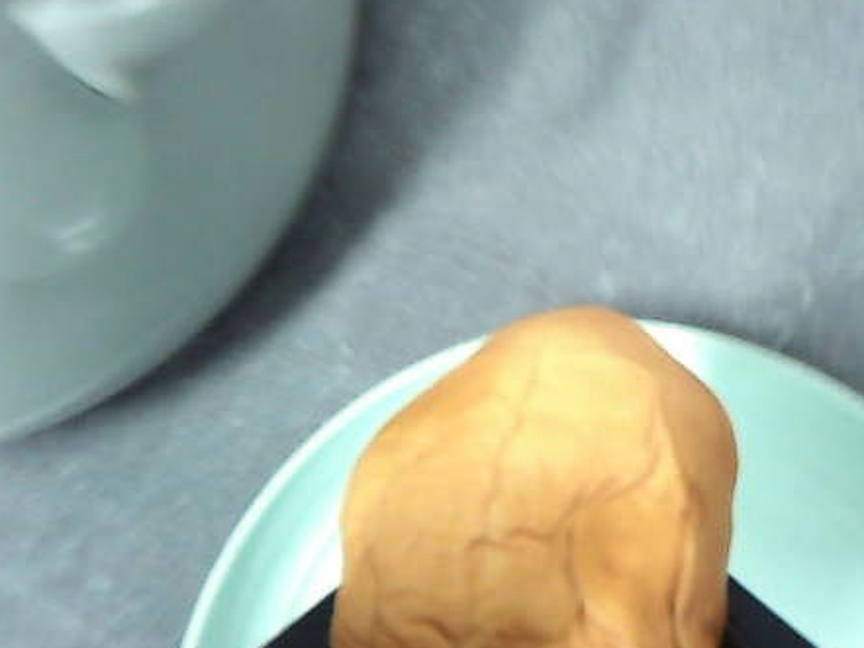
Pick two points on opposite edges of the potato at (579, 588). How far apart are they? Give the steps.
Physical size ≈ 4.1 cm
Opposite edges: (343, 583), (723, 592)
Apparent size = sqrt((723 - 343)^2 + (592 - 583)^2) = 380 px
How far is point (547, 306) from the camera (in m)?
0.250
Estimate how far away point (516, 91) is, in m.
0.269
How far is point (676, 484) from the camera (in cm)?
9.1
